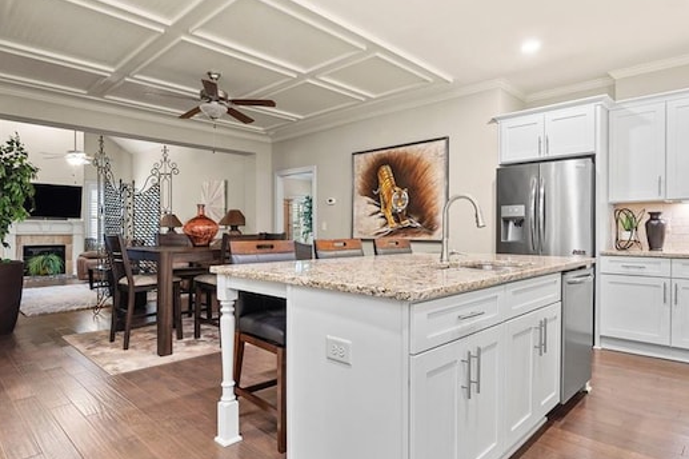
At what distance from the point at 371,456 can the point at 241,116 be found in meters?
3.74

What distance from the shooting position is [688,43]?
3.41 meters

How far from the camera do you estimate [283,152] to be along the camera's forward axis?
281 inches

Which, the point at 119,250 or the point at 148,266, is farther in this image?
the point at 148,266

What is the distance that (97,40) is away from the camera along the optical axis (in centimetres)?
370

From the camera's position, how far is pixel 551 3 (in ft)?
9.55

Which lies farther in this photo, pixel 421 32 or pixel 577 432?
pixel 421 32

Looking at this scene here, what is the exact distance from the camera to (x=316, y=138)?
21.5ft

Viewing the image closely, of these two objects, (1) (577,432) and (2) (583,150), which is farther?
(2) (583,150)

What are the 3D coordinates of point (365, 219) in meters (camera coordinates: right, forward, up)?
(0.31, 5.77, 0.13)

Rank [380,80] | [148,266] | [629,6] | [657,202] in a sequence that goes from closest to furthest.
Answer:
[629,6] → [657,202] → [380,80] → [148,266]

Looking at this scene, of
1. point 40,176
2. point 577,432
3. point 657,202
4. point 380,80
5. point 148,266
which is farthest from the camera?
point 40,176

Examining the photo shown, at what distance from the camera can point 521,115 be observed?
4185mm

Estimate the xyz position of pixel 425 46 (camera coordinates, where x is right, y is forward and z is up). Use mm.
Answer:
(723, 3697, 1609)

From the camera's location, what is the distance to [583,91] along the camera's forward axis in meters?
4.40

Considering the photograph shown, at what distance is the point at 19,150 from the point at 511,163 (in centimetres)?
499

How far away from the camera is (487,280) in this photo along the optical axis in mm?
1557

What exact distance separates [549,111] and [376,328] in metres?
3.57

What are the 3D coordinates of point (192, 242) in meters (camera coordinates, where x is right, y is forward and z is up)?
(-1.54, 4.45, -0.13)

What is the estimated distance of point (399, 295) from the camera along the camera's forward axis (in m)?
1.25

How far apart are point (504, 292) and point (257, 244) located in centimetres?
140

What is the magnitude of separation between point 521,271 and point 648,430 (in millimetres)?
1248

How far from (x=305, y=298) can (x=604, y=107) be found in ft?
11.9
